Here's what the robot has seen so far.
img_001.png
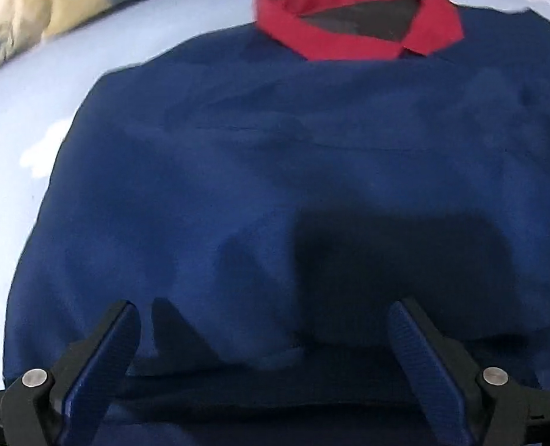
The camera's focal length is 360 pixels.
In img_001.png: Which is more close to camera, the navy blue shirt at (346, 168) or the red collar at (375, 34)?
the navy blue shirt

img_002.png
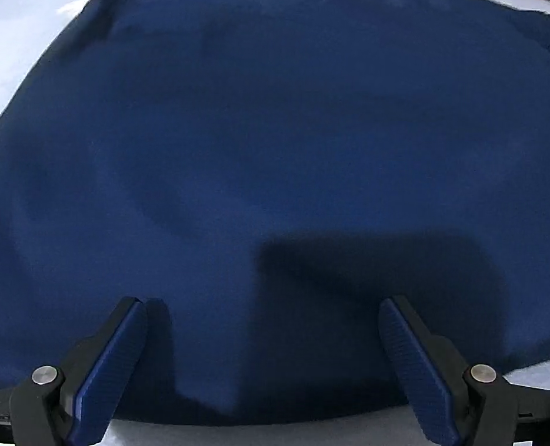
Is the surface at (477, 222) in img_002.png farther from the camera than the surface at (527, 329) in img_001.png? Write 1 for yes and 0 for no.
1

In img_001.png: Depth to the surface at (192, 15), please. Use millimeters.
329 mm

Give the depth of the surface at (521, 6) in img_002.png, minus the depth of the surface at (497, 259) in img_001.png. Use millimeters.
233 mm

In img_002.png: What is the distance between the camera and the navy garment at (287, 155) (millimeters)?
148 mm

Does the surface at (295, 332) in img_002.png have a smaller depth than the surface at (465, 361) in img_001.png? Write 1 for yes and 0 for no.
0

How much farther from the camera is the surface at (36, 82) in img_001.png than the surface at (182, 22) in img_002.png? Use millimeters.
108 mm

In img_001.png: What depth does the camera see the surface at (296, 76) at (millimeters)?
208 mm

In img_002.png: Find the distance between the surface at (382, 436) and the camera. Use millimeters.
114 mm

